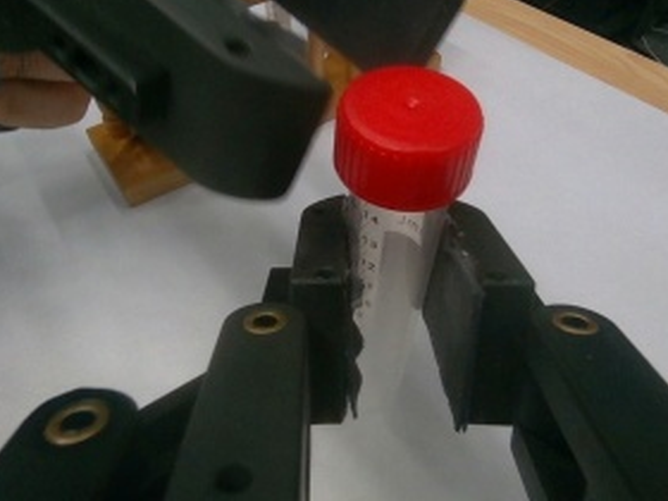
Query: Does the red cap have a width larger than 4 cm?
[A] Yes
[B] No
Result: [B]
